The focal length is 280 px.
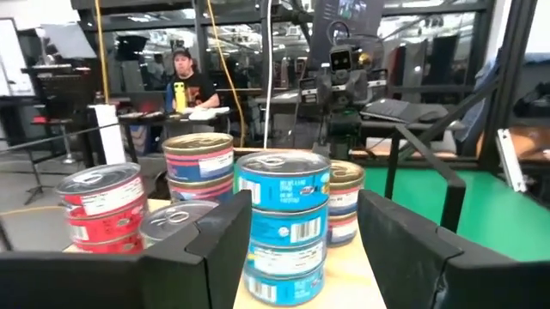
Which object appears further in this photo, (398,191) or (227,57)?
(227,57)

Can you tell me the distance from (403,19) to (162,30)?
2.890 meters

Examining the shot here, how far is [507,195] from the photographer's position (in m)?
0.560

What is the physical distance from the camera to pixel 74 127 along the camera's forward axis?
213.0 cm

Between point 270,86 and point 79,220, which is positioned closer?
point 79,220

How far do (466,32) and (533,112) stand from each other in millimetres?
2403

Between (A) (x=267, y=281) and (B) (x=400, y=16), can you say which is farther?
(B) (x=400, y=16)

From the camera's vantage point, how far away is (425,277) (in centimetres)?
6.2

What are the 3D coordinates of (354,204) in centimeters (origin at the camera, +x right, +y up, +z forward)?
(9.1, -5.6, 32.8)

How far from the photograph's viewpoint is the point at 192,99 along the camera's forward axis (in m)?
2.412

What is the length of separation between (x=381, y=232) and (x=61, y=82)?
102.49 inches

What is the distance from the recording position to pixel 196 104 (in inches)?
95.75

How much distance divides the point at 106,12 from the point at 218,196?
12.860 ft

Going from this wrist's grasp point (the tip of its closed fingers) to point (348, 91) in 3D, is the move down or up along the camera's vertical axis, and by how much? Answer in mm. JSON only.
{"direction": "up", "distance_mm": 149}

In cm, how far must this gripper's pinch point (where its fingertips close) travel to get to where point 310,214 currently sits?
12.4

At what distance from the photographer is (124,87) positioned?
12.166 ft

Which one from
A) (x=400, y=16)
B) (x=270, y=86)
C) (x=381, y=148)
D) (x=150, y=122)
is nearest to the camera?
(x=381, y=148)

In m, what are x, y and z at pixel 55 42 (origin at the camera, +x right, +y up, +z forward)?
(-2.576, 1.334, 3.197)

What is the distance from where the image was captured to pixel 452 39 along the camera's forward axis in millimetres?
3071

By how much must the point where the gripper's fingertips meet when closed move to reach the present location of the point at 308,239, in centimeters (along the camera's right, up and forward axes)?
(1.6, -5.0, 12.5)

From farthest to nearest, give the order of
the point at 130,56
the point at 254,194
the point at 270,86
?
the point at 130,56
the point at 270,86
the point at 254,194

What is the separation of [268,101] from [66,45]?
11.210 ft

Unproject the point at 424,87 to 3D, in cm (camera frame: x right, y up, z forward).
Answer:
(168.9, 80.9, 318.6)

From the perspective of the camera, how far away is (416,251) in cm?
6.6

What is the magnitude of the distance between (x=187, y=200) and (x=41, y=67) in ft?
8.107

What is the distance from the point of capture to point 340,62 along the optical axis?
0.573m

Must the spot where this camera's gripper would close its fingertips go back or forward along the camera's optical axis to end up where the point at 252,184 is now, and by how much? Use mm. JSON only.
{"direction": "forward", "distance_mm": 113}
